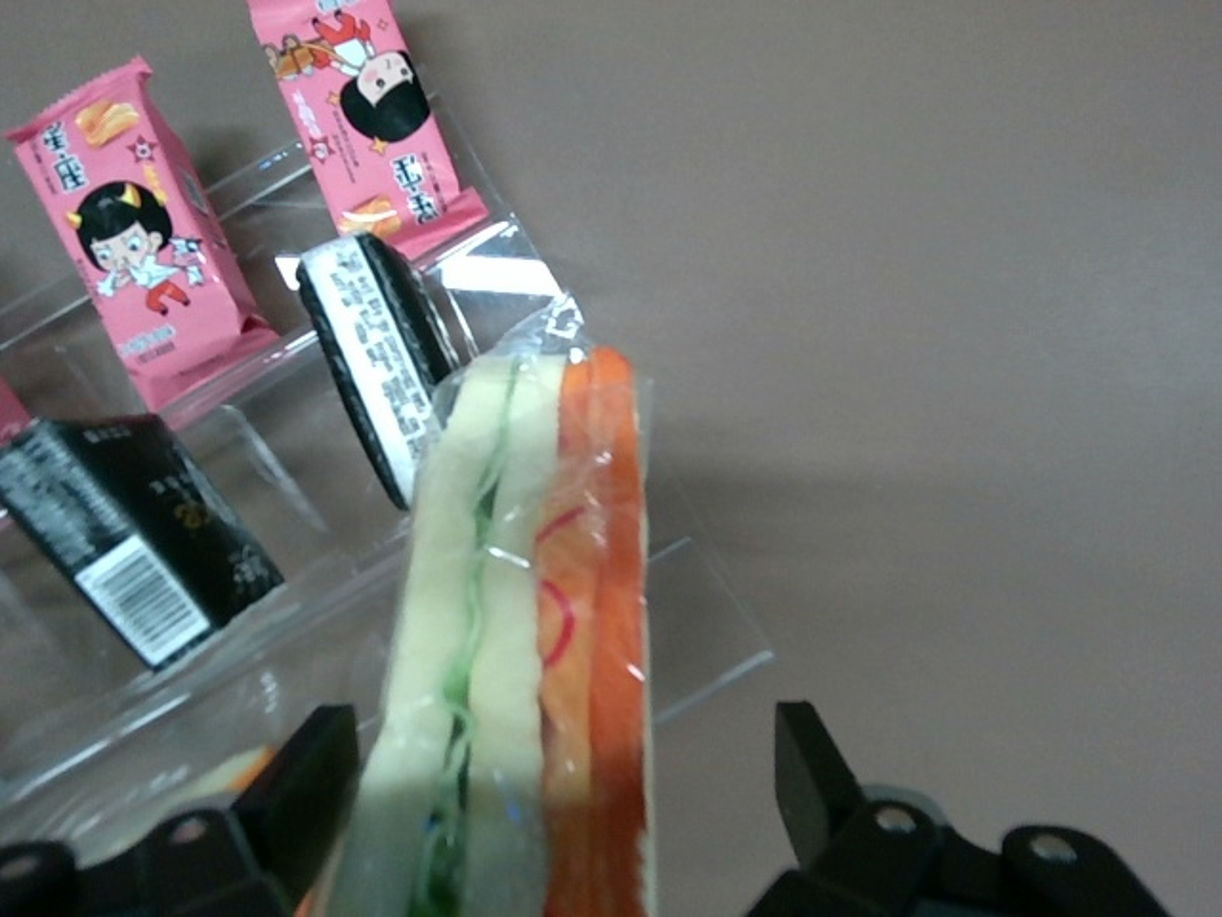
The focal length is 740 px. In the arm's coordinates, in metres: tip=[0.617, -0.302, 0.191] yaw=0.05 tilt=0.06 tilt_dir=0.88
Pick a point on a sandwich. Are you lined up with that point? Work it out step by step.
Sandwich: pixel (537, 669)
Spot straight below the gripper: (573, 712)
Gap right in the picture ~ -0.005 m
Gap up in the picture ~ 0.016 m
Picture right, in the arm's axes = (cos(yaw), sin(yaw)) = (cos(0.05), sin(0.05)) = (0.999, 0.050)
Picture up, in the arm's axes = (-sin(yaw), cos(yaw)) = (-0.050, 0.999)
Move = gap right * picture right + gap up * picture up = -0.005 * (0.999, 0.050) + 0.016 * (-0.050, 0.999) = (-0.006, 0.016) m
Target = tip + move = (0.617, -0.302) + (-0.006, 0.016) = (0.611, -0.286) m
Distance to move = sqrt((-0.006)**2 + 0.016**2) = 0.017 m
Lined up (within 0.02 m)? 0.017 < 0.02, so yes
